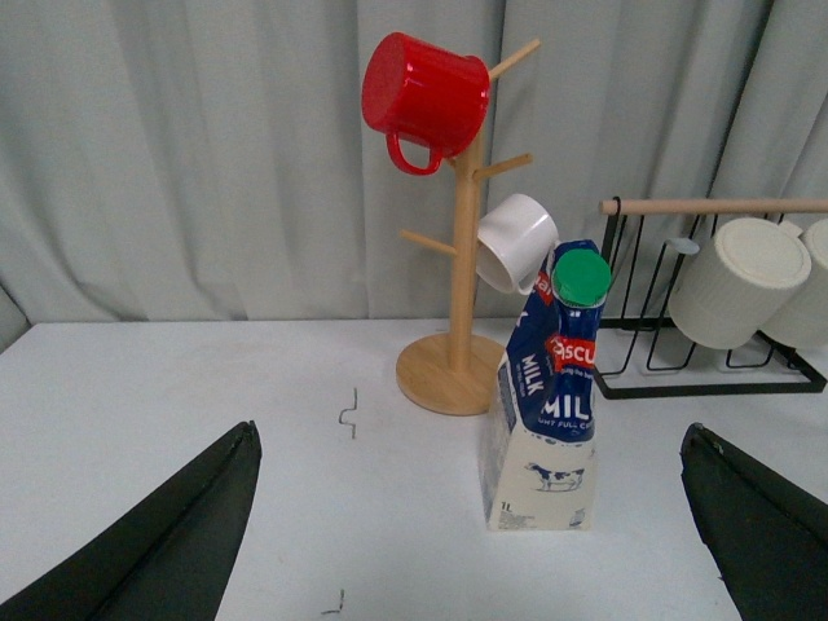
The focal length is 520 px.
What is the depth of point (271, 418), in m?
0.47
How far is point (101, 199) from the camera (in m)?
0.49
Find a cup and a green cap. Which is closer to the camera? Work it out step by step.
Cup: pixel (423, 91), depth ≈ 33.3 cm
Green cap: pixel (582, 274), depth ≈ 27.4 cm
Comparison: 27.4 < 33.3
Closer: green cap
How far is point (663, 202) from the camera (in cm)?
47.2
